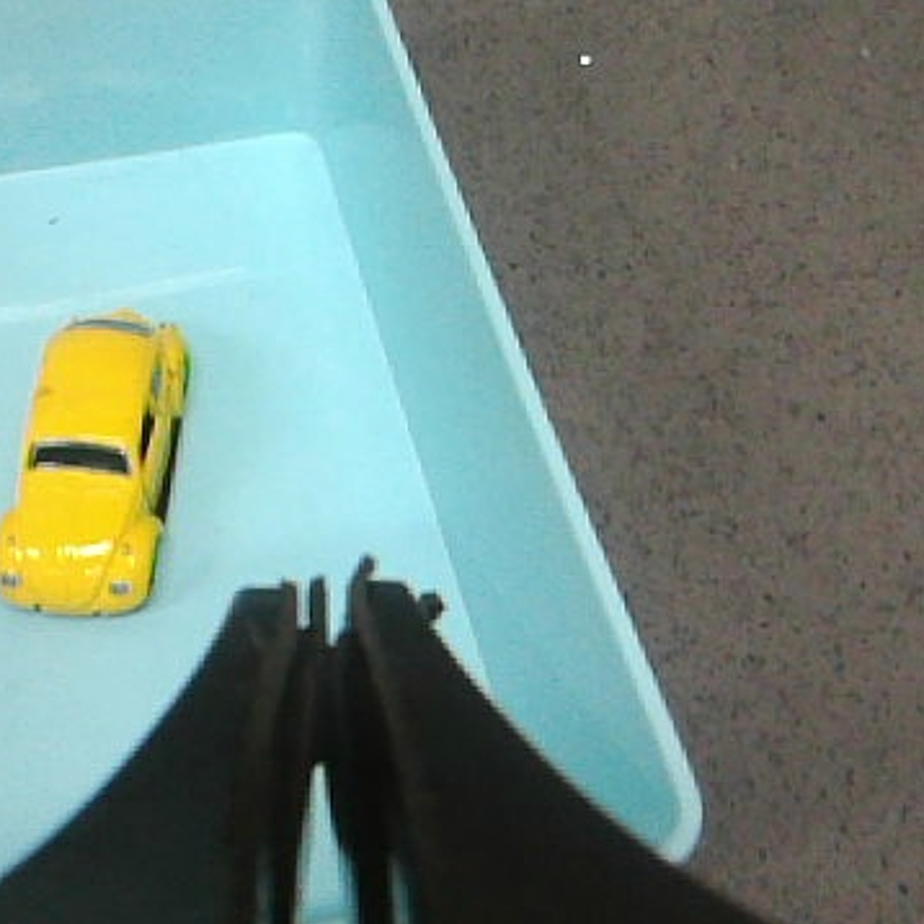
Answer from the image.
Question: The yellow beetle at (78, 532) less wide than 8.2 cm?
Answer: Yes.

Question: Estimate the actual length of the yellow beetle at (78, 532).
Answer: 9.5 cm.

